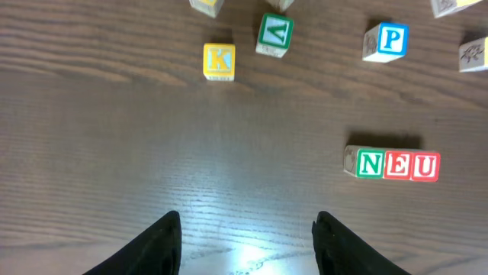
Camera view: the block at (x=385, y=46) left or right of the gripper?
right
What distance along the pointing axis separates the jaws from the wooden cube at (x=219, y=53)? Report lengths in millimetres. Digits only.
179
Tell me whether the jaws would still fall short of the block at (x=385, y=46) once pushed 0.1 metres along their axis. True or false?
true
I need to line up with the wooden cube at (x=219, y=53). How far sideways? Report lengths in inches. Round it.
left 1
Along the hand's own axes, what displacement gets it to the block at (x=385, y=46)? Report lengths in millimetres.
right 140 / up 46 / forward 191
